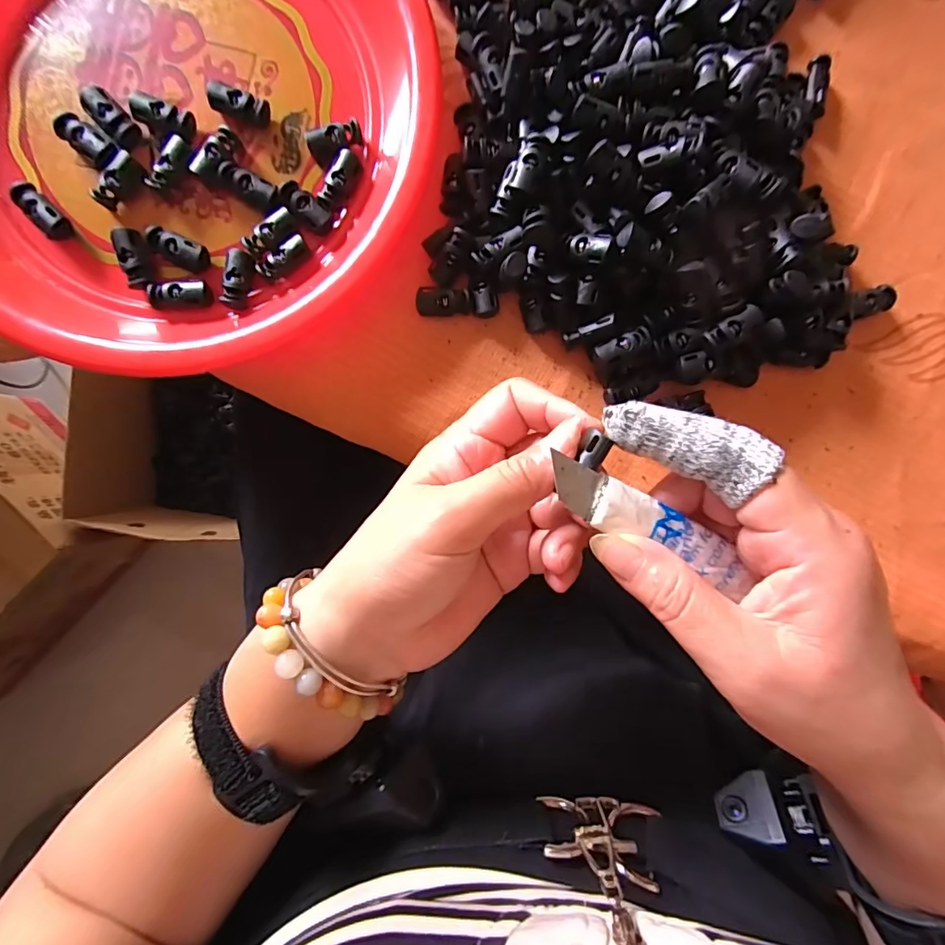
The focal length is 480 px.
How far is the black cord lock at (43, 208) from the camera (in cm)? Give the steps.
Opposite edges: (13, 185), (69, 239)
Physical size ≈ 3.8 cm
Size in pixels = √((69 - 13)² + (239 - 185)²) = 78 px
Distance from the camera = focal length · physical size / size in pixels = 480 · 3.8 / 78 = 23.4 cm
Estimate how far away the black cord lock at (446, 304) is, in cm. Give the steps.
Opposite edges: (415, 301), (469, 301)
Physical size ≈ 2.8 cm
Size in pixels = 469 - 415 = 54 px
Distance from the camera = focal length · physical size / size in pixels = 480 · 2.8 / 54 = 24.9 cm
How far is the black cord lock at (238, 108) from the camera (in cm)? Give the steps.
Opposite edges: (206, 90), (270, 120)
Physical size ≈ 3.5 cm
Size in pixels = √((270 - 206)² + (120 - 90)²) = 71 px
Distance from the camera = focal length · physical size / size in pixels = 480 · 3.5 / 71 = 23.7 cm
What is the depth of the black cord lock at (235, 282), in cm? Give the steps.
Opposite edges: (243, 249), (232, 308)
Physical size ≈ 2.9 cm
Size in pixels = √((243 - 232)² + (308 - 249)²) = 60 px
Distance from the camera = focal length · physical size / size in pixels = 480 · 2.9 / 60 = 23.2 cm
